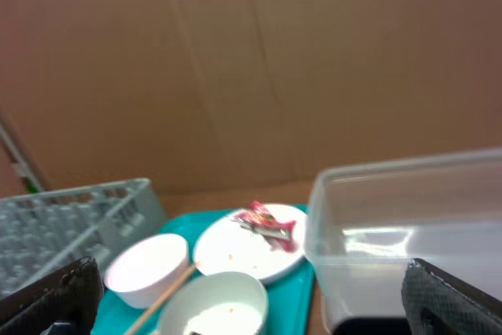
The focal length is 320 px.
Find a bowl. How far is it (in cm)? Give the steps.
Position in the image: (150, 265)
Endpoints: (119, 295), (179, 235)
Size in the image = sqrt((179 - 119)^2 + (295 - 235)^2) = 85 px
Physical size: about 12.1 cm
Distance = focal length * physical size / size in the image = 320 * 12.1 / 85 = 45.6 cm
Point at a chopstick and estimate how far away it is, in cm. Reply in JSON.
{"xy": [148, 312], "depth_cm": 40.0}
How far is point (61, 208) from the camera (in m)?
0.73
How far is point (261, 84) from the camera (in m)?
0.60
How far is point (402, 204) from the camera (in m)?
0.43
